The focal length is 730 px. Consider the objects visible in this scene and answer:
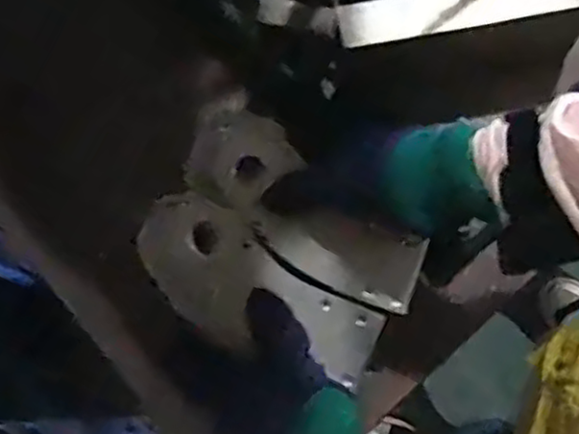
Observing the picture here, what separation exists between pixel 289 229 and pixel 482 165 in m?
0.147

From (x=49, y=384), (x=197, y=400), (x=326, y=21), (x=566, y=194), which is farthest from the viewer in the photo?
(x=49, y=384)

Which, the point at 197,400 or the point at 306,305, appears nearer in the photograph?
the point at 306,305

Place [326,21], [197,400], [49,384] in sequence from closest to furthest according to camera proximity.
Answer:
1. [326,21]
2. [197,400]
3. [49,384]

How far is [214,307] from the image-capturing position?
0.523 metres

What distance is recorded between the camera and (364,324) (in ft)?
1.734

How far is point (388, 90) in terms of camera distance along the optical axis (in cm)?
61.1

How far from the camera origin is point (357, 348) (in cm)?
52.6

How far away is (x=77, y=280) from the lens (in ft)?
1.987

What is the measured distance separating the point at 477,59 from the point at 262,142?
0.613 feet

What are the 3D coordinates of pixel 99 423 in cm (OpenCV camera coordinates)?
(-32.5, 35.4, 124.5)

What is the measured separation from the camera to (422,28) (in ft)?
1.661

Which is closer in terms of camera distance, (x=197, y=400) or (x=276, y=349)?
(x=276, y=349)

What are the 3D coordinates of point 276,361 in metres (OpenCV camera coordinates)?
(-0.010, 0.103, 0.517)

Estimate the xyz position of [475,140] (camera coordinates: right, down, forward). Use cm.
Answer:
(11.9, -4.9, 46.5)

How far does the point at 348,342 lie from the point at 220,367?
5.00 inches

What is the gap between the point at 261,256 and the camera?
0.521m

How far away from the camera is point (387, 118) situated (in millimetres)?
622

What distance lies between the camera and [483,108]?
60.0 cm

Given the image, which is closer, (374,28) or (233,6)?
(374,28)

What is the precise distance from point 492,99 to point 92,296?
1.199 ft

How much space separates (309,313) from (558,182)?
0.627 feet

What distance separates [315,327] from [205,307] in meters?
0.081
